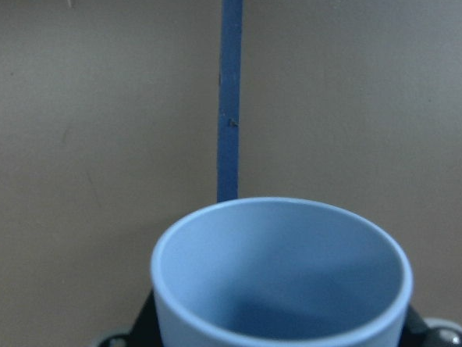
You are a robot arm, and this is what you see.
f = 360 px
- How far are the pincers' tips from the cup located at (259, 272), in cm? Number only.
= 1.7
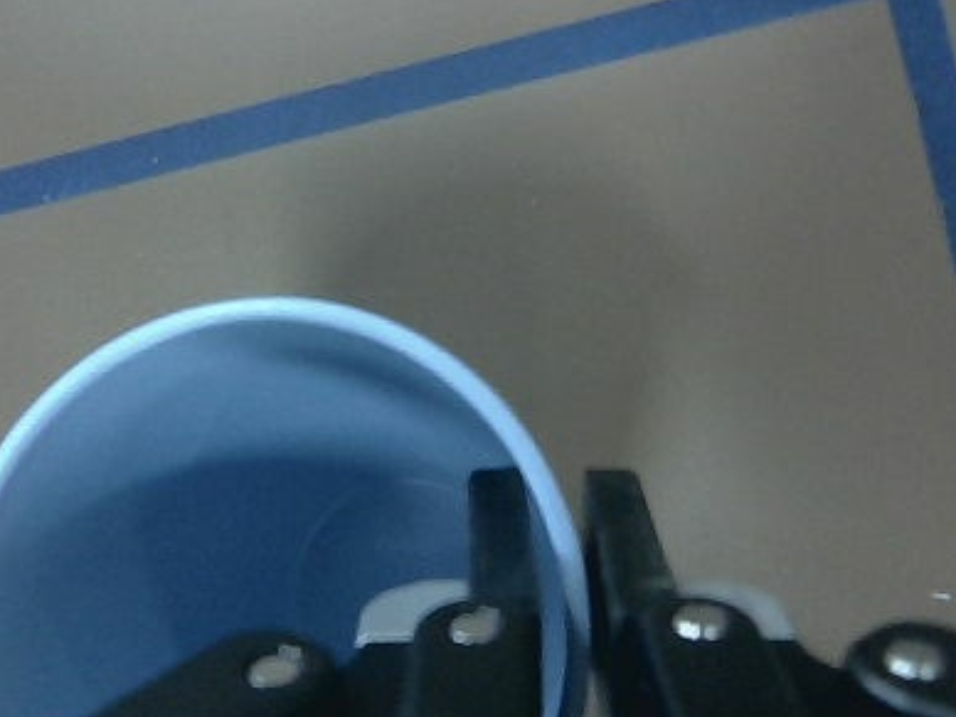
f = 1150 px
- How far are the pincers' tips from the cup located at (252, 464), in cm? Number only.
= 6.4
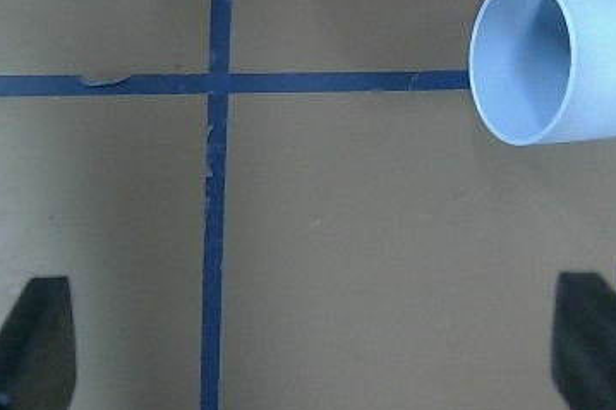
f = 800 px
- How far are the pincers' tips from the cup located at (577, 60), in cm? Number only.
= 22.1
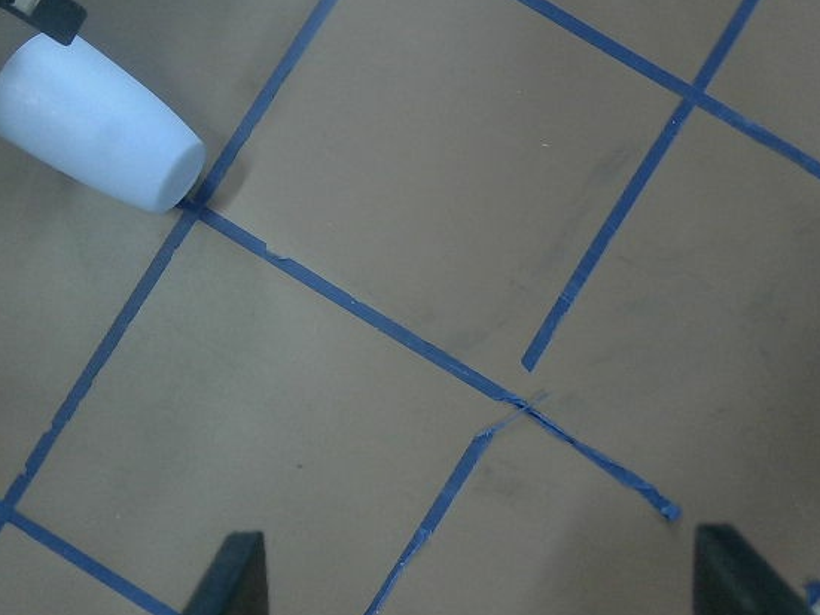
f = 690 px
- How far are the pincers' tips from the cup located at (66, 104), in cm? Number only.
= 36.0
